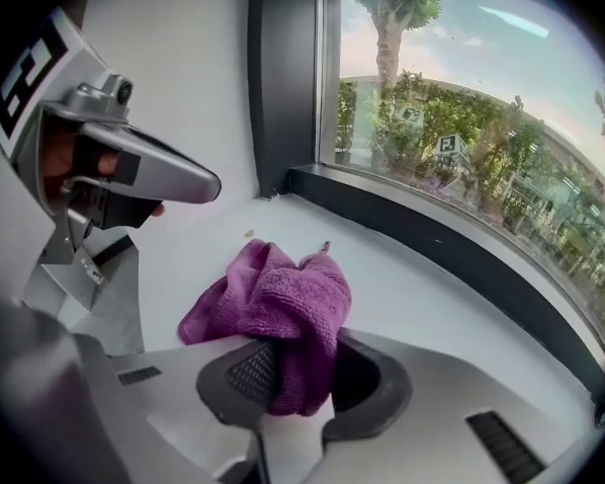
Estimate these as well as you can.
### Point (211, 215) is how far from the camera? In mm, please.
approximately 259mm

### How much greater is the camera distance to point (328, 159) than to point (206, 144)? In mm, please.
approximately 109mm

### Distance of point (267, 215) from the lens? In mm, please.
approximately 248mm

